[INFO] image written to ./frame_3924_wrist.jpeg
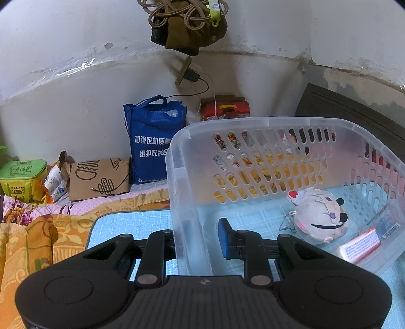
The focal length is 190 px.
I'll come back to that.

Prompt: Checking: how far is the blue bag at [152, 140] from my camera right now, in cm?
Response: 75.2 centimeters

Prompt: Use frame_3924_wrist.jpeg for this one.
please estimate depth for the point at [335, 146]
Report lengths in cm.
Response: 23.3 centimeters

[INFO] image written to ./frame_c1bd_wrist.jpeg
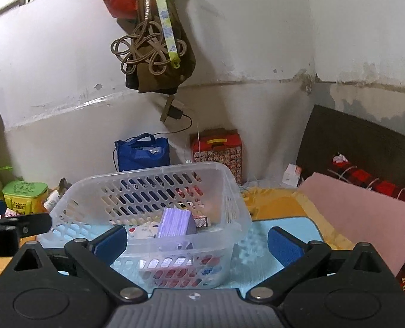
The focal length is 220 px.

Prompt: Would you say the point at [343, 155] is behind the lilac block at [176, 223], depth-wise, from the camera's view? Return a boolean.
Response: true

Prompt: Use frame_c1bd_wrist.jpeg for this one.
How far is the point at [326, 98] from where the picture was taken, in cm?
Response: 106.7 centimeters

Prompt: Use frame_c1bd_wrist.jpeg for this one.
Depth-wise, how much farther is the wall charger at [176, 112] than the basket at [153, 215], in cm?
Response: 61.4 centimeters

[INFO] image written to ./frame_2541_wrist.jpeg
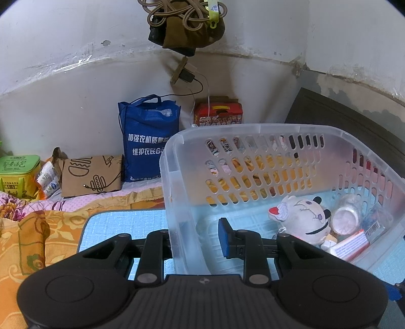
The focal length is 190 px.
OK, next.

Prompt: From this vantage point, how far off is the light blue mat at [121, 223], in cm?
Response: 24.8 centimeters

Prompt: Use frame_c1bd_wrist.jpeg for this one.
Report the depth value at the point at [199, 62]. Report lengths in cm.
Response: 98.3 centimeters

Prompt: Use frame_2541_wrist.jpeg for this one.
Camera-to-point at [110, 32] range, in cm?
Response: 52.4 centimeters

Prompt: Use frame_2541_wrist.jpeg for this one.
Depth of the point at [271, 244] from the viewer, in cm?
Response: 8.9 centimeters

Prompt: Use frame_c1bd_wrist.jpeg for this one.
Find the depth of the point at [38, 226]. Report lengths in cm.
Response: 14.0 centimeters

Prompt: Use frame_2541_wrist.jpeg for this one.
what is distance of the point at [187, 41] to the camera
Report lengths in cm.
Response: 50.9 centimeters

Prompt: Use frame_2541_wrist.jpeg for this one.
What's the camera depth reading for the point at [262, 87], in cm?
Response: 96.5 centimeters

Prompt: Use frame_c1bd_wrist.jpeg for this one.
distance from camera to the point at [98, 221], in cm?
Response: 38.8 centimeters

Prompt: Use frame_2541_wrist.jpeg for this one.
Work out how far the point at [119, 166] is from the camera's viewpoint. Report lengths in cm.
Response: 80.4 centimeters

